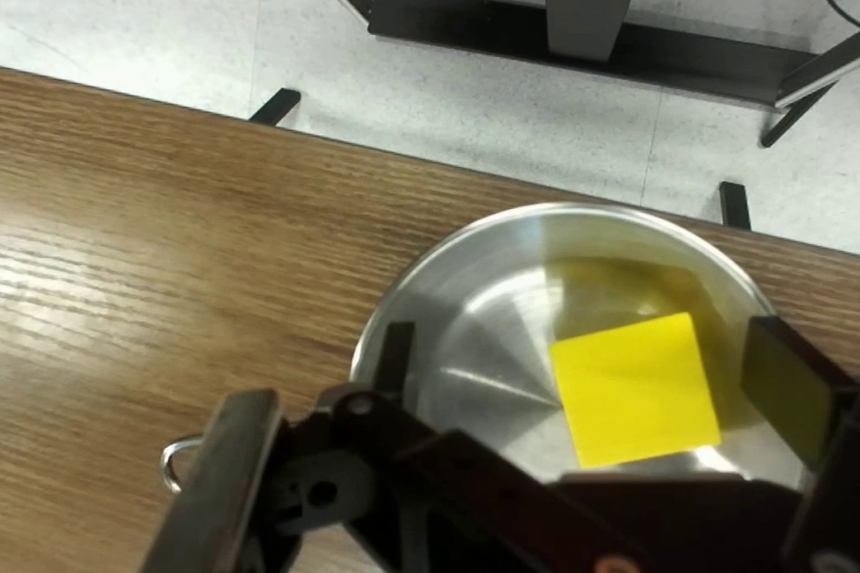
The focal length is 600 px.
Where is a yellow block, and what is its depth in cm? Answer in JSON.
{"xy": [636, 391], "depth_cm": 17.4}
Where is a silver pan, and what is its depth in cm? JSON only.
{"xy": [467, 322], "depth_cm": 20.0}
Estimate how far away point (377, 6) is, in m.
0.861
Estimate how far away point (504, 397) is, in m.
0.202
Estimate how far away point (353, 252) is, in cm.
21.0
